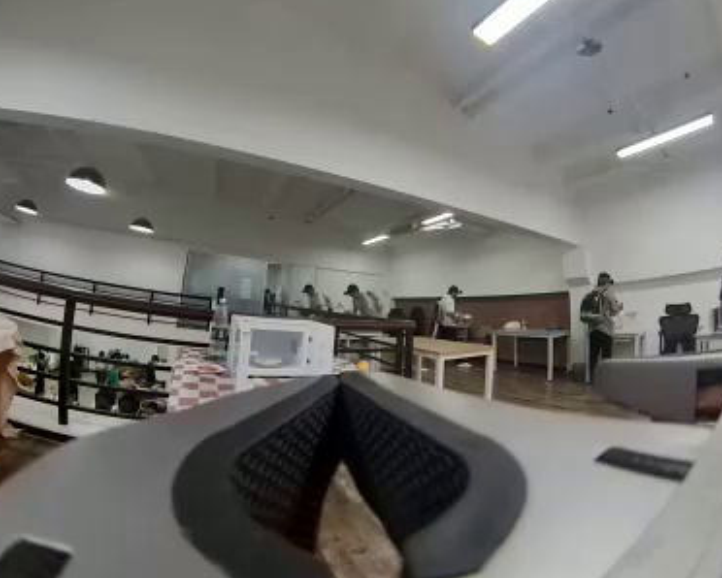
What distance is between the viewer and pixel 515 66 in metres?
2.115

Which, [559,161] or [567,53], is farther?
[559,161]

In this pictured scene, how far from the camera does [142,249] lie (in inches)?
174.95

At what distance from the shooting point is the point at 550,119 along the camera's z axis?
2867 mm

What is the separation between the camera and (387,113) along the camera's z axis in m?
2.452

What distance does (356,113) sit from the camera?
229.4 cm

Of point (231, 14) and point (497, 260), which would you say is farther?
point (497, 260)

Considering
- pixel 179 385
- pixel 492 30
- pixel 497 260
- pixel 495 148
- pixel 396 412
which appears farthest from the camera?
pixel 497 260

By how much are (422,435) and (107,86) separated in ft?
8.560

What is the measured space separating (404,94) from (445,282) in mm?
4271

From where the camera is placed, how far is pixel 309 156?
210.0cm

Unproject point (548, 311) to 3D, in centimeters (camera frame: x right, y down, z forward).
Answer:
(332.1, 49.0, 490.5)

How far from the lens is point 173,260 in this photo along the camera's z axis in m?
4.754

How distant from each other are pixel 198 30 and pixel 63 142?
3.069 m

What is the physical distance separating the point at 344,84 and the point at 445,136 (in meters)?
1.237

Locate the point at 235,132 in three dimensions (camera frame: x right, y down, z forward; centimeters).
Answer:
(-91.1, -112.9, 180.9)

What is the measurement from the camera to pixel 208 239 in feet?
16.087

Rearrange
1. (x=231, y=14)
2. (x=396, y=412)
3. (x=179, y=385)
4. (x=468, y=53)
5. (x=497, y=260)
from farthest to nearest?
(x=497, y=260) → (x=468, y=53) → (x=231, y=14) → (x=179, y=385) → (x=396, y=412)

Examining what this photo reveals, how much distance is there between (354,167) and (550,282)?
434.1cm

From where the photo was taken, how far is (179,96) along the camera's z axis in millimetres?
1573

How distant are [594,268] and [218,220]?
259.66 inches

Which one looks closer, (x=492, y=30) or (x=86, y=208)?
(x=492, y=30)

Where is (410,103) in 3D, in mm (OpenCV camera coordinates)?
(544, -1844, 2575)
